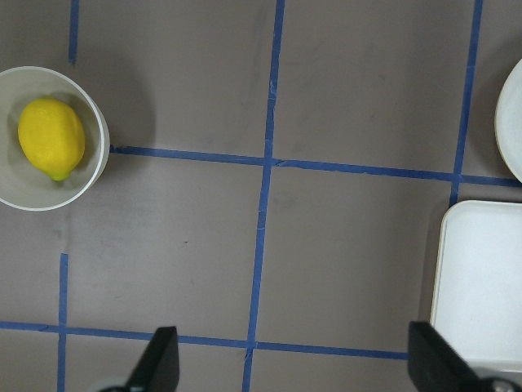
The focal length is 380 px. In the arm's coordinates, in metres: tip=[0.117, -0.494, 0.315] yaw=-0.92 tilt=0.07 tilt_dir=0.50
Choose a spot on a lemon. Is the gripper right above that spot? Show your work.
Lemon: at (51, 136)
Where the gripper would land: (270, 230)
Gap right in the picture ≈ -0.235 m
Gap up in the picture ≈ 0.115 m
Picture right, in the arm's axes = (cos(yaw), sin(yaw)) = (cos(-0.92), sin(-0.92)) = (0.606, -0.796)
Picture up, in the arm's axes = (-sin(yaw), cos(yaw)) = (0.796, 0.606)
Move = gap right × picture right + gap up × picture up = -0.235 × (0.606, -0.796) + 0.115 × (0.796, 0.606) = (-0.051, 0.257) m
Target = tip + move = (0.117, -0.494) + (-0.051, 0.257) = (0.066, -0.237) m
Distance to move = √((-0.051)² + 0.257²) = 0.262 m
Lined up (within 0.02 m)? 0.262 ≥ 0.02, so no
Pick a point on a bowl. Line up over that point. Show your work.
Bowl: at (28, 189)
Where the gripper would land: (270, 230)
Gap right in the picture ≈ -0.280 m
Gap up in the picture ≈ 0.058 m
Picture right, in the arm's axes = (cos(yaw), sin(yaw)) = (cos(-0.92), sin(-0.92)) = (0.606, -0.796)
Picture up, in the arm's axes = (-sin(yaw), cos(yaw)) = (0.796, 0.606)
Move = gap right × picture right + gap up × picture up = -0.280 × (0.606, -0.796) + 0.058 × (0.796, 0.606) = (-0.124, 0.258) m
Target = tip + move = (0.117, -0.494) + (-0.124, 0.258) = (-0.007, -0.236) m
Distance to move = √((-0.124)² + 0.258²) = 0.286 m
Lined up to begin with (within 0.02 m)? 0.286 ≥ 0.02, so no
